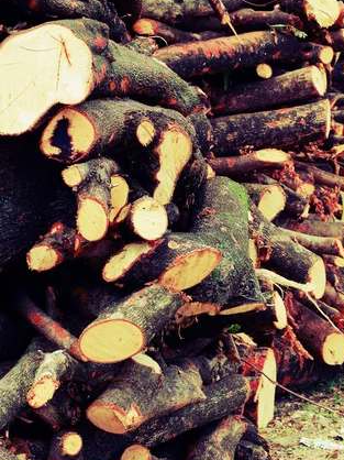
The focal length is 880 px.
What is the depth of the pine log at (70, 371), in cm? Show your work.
Edges: (30, 407), (106, 366)
Real size ≈ 38.0 cm
Apparent size = √((106 − 30)² + (407 − 366)²) = 86 px
Distance = focal length × real size ÷ apparent size = 880 × 38.0 ÷ 86 = 388.8 cm
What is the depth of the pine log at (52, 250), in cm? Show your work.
Edges: (75, 229), (34, 271)
Real size ≈ 27.1 cm
Apparent size = √((75 − 34)² + (271 − 229)²) = 59 px
Distance = focal length × real size ÷ apparent size = 880 × 27.1 ÷ 59 = 404.2 cm
